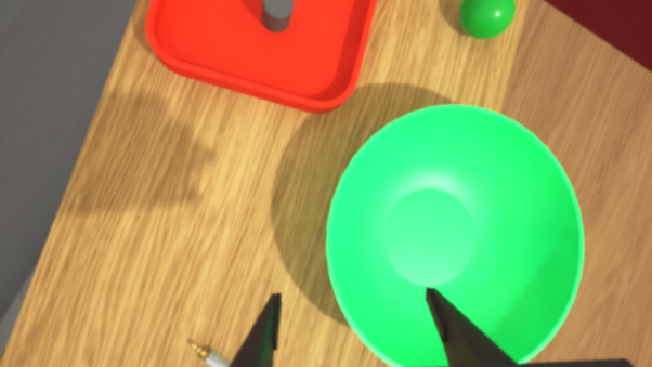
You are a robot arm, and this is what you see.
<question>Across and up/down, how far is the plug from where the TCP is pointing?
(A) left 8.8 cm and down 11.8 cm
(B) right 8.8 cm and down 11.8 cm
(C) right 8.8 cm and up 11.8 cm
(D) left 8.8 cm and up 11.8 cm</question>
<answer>A</answer>
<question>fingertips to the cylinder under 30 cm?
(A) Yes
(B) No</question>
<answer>A</answer>
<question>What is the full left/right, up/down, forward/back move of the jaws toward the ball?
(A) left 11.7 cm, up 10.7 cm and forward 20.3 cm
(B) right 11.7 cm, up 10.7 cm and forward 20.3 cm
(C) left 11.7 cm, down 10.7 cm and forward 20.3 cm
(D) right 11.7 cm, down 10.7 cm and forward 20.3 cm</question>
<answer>B</answer>
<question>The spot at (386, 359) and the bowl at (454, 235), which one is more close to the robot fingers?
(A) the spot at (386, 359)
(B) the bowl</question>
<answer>A</answer>
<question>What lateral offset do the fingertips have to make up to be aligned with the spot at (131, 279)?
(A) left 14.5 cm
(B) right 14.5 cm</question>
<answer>A</answer>
